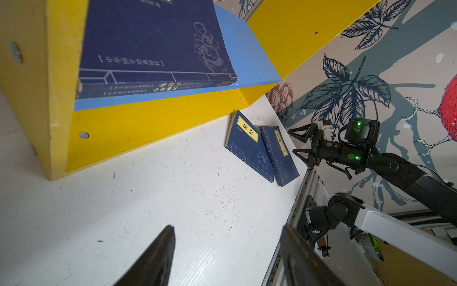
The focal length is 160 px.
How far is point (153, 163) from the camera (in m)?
0.265
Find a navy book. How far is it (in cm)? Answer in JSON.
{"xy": [245, 144], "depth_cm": 44.8}
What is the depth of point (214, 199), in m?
0.315
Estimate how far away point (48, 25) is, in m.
0.063
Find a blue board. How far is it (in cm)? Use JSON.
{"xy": [256, 72], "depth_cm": 35.8}
